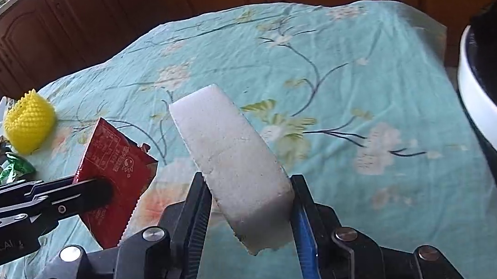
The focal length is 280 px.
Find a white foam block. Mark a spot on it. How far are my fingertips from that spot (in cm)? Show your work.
Where the fingertips would meet: at (249, 186), depth ≈ 12.9 cm
White foam block: at (249, 185), depth ≈ 10.0 cm
Ahead = object depth - fingertip depth = 10.0 - 12.9 = -2.9 cm
Right of the fingertips ≈ 0.0 cm
Down from the fingertips ≈ -0.8 cm
Total distance = sqrt(ahead^2 + right^2 + down^2) = sqrt((-2.9)^2 + 0.0^2 + (-0.8)^2) = 3.0 cm
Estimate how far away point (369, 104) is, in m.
0.214
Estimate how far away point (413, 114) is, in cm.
18.9
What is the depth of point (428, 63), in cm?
21.8
